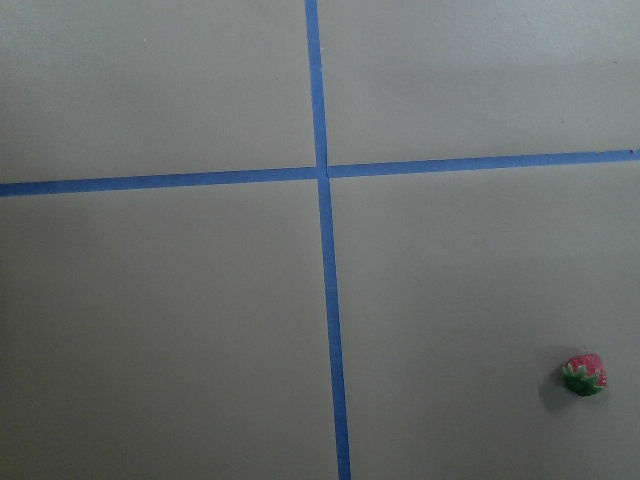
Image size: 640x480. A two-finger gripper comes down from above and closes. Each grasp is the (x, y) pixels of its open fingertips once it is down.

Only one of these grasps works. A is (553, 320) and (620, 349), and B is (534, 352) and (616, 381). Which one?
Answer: B

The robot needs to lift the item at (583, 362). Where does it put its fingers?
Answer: [[568, 342], [584, 402]]

